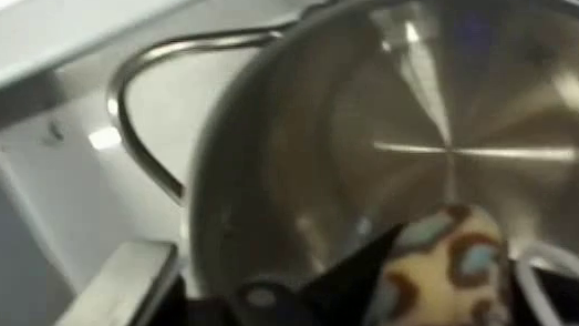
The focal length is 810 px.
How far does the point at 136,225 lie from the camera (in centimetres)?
30.3

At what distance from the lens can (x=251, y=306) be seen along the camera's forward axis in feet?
0.390

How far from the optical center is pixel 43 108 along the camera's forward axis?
29.1cm

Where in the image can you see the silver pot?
(477, 128)

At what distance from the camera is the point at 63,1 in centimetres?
18.9

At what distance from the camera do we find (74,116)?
0.291 metres

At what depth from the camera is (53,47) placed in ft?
0.639

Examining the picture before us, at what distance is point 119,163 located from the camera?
0.295 metres
